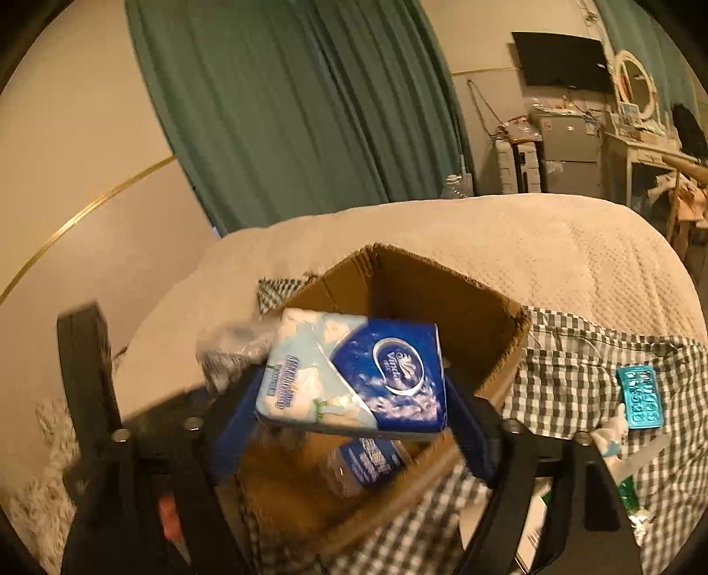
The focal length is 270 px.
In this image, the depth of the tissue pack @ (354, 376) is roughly 0.099 meters.
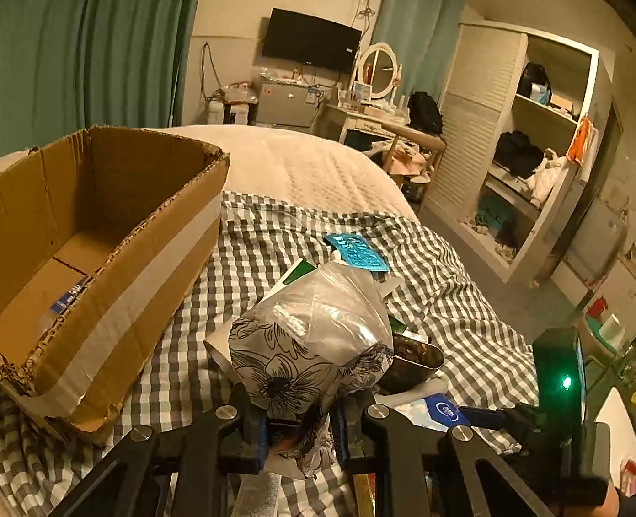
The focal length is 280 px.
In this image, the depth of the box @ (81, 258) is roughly 0.261 meters.
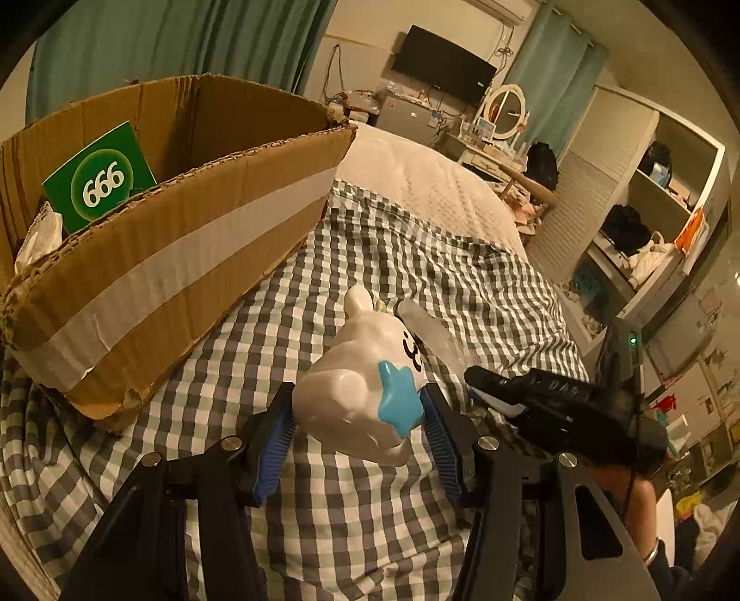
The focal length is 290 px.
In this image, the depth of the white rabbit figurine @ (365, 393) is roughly 0.090 meters.
